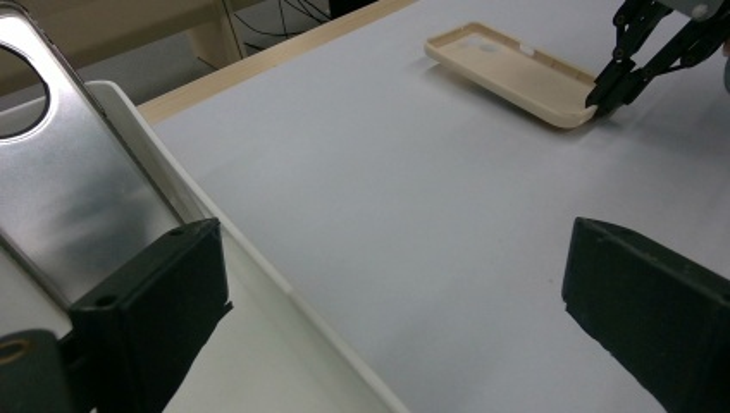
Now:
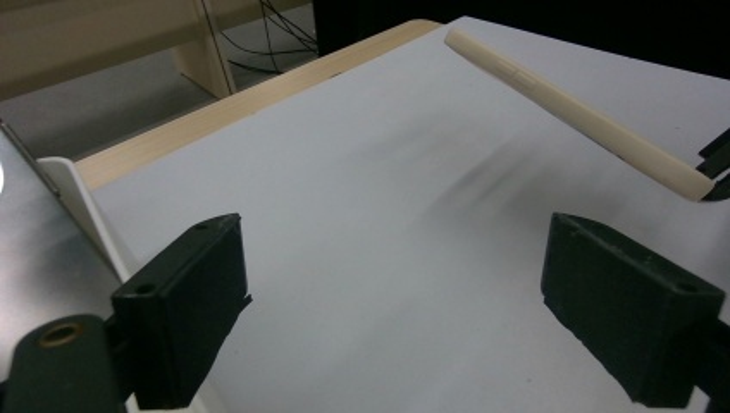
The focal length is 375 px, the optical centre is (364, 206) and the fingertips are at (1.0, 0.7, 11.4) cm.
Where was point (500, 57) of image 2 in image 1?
out of view
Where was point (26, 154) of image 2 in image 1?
[76, 76]
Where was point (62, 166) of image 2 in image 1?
[109, 88]
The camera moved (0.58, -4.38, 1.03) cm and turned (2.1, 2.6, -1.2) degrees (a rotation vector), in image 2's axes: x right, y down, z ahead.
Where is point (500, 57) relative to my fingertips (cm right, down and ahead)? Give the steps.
In image 1: out of view, so can't triangulate
Estimated depth ≈ 21.6 cm
Right of the camera = (x − centre x) × depth / focal length = (500 − 364) × 21.6 / 375 = 7.8 cm
Down from the camera = (y − centre y) × depth / focal length = (57 − 206) × 21.6 / 375 = -8.6 cm
Offset = (right, down, depth) − fingertips = (7.8, -8.6, 21.6) − (1.0, 0.7, 11.4) = (6.8, -9.3, 10.2) cm
Between the fingers? no
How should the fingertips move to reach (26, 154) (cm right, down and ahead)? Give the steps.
In image 1: (76, 76)
Lens distortion: small
With the camera's turn undone = (76, 76) rotated by (-2.1, -2.6, 1.2) degrees = (55, 80)
Shift in y = 80 − 154 = -74 px
Pixels from centre = 80 − 206 = -126 px
Depth = (focal length × move down − pixels from centre × move ahead) / shift = (375 × (-4.38) − (-126) × 1.03) / (-74) = (-1642.5 − (-129.78)) / (-74) = -1512.72 / (-74) = 20.4 cm
Right of the camera ≈ -18.6 cm
Down from the camera ≈ -2.9 cm
Offset = (right, down, depth) − fingertips = (-18.6, -2.9, 20.4) − (1.0, 0.7, 11.4) = (-19.6, -3.6, 9.0) cm
Between the fingers? no
